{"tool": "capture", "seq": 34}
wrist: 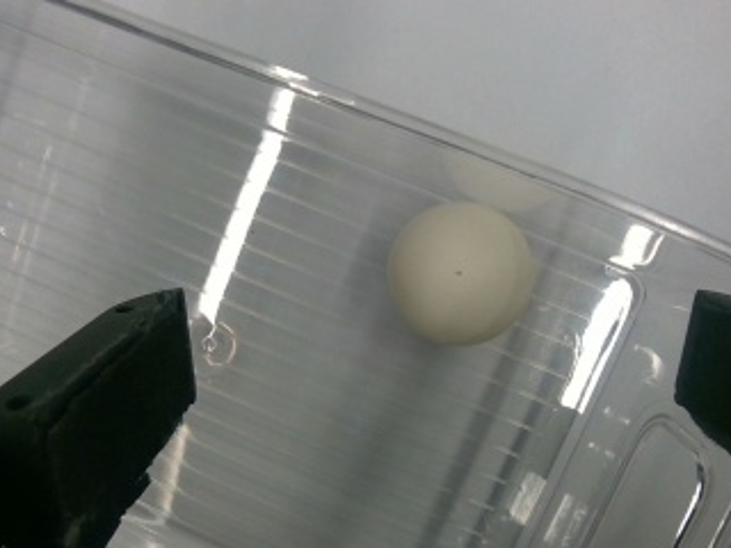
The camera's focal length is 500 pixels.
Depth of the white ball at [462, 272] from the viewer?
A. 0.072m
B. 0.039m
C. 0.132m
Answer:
C
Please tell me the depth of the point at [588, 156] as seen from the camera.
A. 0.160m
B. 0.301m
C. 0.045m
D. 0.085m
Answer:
A
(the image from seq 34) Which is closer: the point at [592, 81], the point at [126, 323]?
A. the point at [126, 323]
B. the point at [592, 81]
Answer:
A
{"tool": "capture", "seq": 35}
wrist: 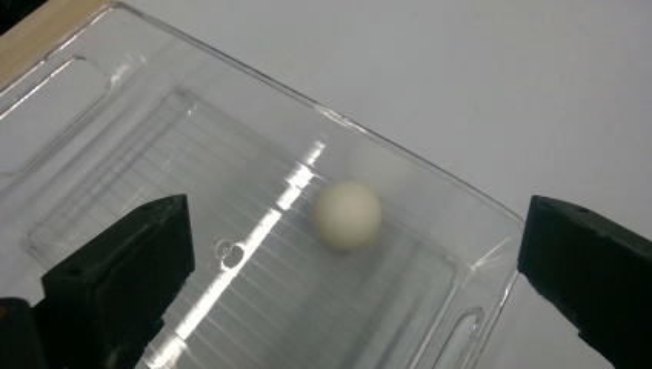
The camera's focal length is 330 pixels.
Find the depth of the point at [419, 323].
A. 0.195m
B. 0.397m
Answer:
A
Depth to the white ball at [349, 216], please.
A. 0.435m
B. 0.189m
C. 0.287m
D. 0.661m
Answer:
B
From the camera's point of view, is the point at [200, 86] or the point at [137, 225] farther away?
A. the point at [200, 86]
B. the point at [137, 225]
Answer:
A
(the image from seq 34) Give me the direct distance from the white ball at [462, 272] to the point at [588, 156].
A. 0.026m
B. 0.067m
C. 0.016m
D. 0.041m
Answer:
B
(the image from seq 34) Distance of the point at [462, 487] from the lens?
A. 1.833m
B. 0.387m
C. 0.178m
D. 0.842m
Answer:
C
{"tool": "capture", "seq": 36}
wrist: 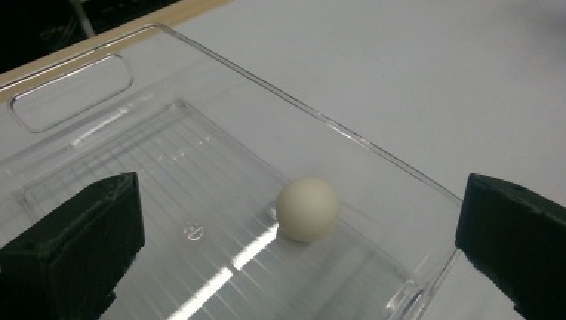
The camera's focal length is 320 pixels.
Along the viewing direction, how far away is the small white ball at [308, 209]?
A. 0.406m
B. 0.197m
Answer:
B
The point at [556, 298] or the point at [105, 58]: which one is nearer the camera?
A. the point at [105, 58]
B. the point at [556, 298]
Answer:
B
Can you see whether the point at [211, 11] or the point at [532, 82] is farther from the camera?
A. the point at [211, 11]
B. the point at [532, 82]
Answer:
A
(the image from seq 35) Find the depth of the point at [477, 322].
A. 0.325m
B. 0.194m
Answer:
B
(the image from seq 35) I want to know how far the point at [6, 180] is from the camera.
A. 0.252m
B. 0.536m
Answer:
A
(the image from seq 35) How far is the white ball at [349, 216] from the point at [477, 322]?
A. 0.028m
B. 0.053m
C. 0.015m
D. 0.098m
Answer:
D
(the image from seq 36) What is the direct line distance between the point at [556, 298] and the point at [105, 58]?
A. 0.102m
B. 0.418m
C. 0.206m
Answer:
B
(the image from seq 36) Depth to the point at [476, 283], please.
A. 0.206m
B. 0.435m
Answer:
A
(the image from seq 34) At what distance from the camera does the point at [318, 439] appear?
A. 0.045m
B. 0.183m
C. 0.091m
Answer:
B
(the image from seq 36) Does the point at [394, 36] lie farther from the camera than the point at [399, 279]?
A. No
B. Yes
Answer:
B
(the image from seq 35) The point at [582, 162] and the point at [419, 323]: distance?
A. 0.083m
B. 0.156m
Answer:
B
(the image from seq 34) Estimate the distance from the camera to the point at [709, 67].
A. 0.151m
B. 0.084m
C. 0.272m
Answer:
A
